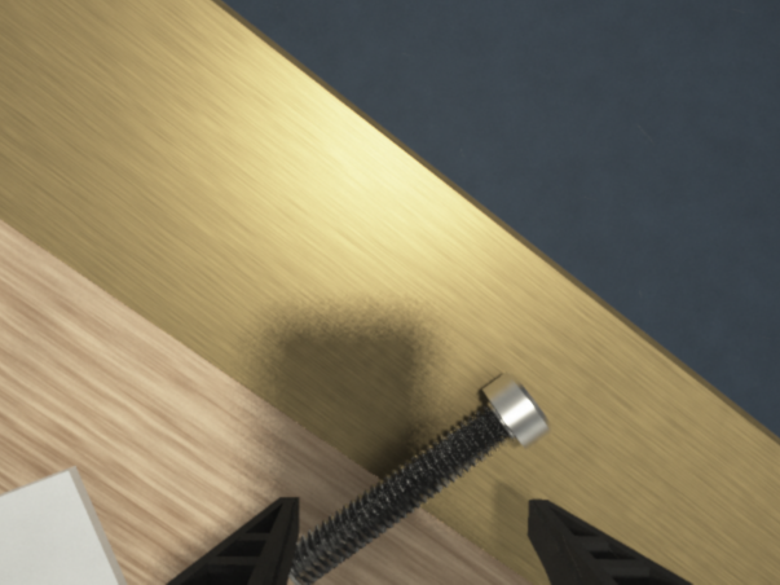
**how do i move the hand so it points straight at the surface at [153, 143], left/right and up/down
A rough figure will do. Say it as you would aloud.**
left seven centimetres and up eight centimetres

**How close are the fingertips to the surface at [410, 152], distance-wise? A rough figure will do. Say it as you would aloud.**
nine centimetres

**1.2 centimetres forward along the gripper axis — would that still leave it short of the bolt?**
yes

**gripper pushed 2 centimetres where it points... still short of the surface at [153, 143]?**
yes

